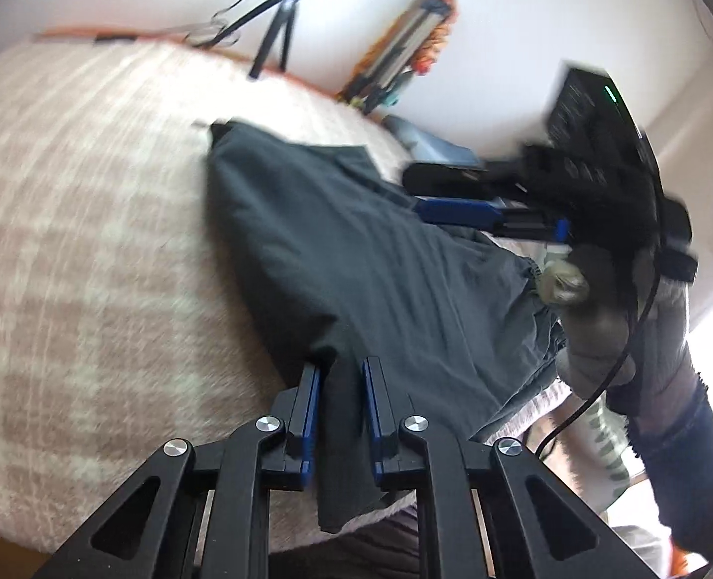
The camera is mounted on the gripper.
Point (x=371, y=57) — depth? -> Approx. 469 mm.
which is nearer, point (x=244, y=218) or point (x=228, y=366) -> Point (x=228, y=366).
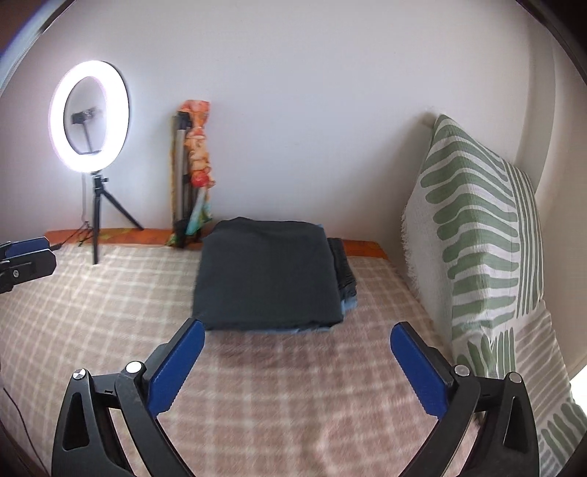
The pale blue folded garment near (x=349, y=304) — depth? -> Approx. 395 mm.
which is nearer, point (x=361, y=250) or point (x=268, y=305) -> Point (x=268, y=305).
